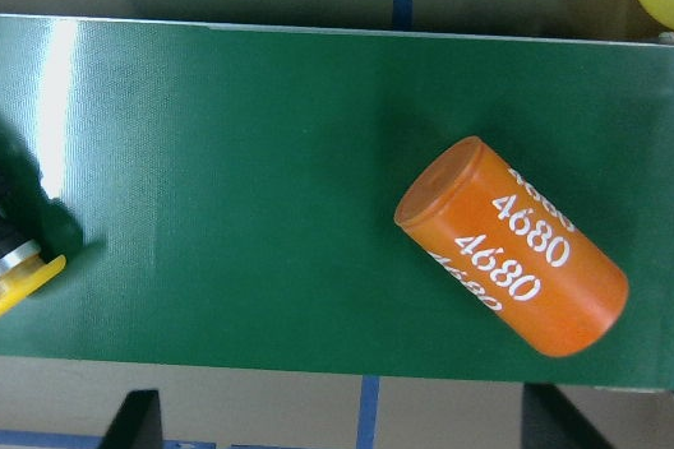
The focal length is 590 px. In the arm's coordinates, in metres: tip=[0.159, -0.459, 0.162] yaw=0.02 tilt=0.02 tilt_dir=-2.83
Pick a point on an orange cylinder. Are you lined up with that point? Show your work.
Orange cylinder: pixel (479, 218)
Where the gripper would land: (326, 290)
Gap right in the picture ≈ 0.052 m
Gap up in the picture ≈ 0.040 m
Picture right, in the arm's axes = (cos(yaw), sin(yaw)) = (cos(0.02), sin(0.02)) = (1.000, 0.020)
Picture up, in the arm's axes = (-sin(yaw), cos(yaw)) = (-0.020, 1.000)
Move = gap right × picture right + gap up × picture up = 0.052 × (1.000, 0.020) + 0.040 × (-0.020, 1.000) = (0.051, 0.041) m
Target = tip + move = (0.159, -0.459) + (0.051, 0.041) = (0.210, -0.418) m
Length of the move = √(0.051² + 0.041²) = 0.065 m
Lined up (within 0.02 m)? 0.065 ≥ 0.02, so no
